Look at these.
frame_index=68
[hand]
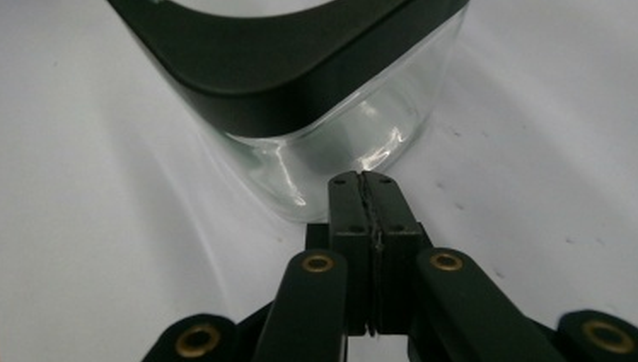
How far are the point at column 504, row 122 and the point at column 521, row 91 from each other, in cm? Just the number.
1.7
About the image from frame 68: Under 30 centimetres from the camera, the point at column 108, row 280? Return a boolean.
true
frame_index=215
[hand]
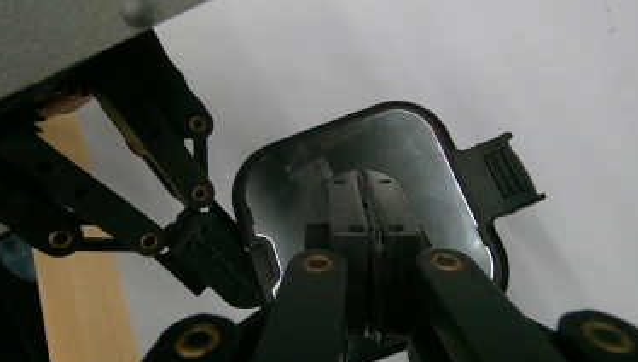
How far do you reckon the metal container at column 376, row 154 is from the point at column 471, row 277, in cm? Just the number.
5.4
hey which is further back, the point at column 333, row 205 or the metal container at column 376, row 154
metal container at column 376, row 154
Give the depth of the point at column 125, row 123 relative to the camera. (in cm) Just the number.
11.0
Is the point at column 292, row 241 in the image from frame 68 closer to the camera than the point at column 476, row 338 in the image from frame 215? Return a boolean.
false
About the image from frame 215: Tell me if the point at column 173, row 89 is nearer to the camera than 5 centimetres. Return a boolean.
false
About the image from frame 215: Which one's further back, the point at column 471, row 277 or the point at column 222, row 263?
point at column 222, row 263
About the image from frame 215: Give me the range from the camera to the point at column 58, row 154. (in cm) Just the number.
10.0
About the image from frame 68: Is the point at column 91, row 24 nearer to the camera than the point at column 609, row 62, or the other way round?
point at column 609, row 62
